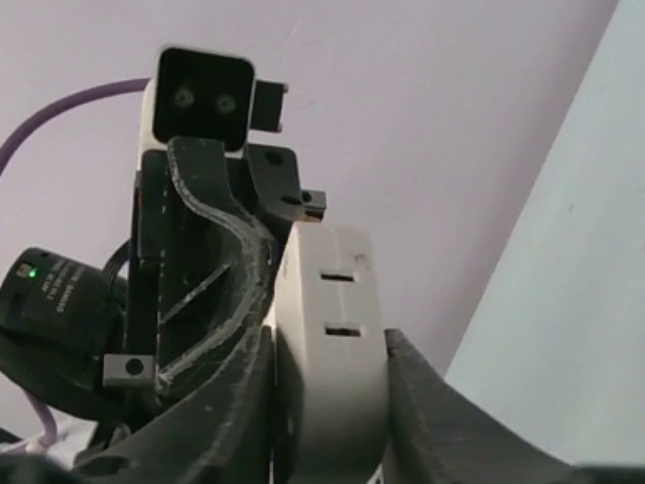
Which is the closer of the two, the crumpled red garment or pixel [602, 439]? I can't spot any crumpled red garment.
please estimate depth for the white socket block approximately 4.8 inches
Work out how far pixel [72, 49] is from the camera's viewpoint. approximately 28.5 inches
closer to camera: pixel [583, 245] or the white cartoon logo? This photo doesn't show any white cartoon logo.
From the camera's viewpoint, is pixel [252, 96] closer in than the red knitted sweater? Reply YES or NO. I don't see any red knitted sweater in this image.
